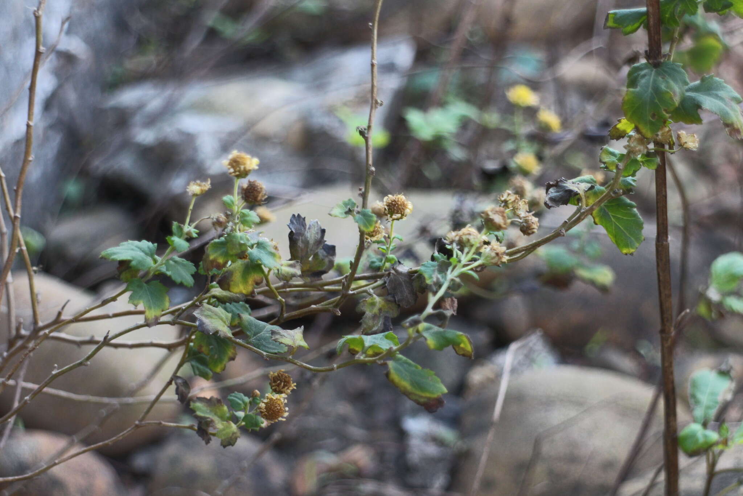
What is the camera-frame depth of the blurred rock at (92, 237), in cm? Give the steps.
Opposite edges: (43, 264), (130, 217)
Actual size across the view ≈ 7.7 cm
Apparent size = √((130 - 43)² + (264 - 217)²) = 99 px
Focal length ≈ 2540 px
Depth = focal length × actual size / apparent size = 2540 × 7.7 / 99 = 197.6 cm
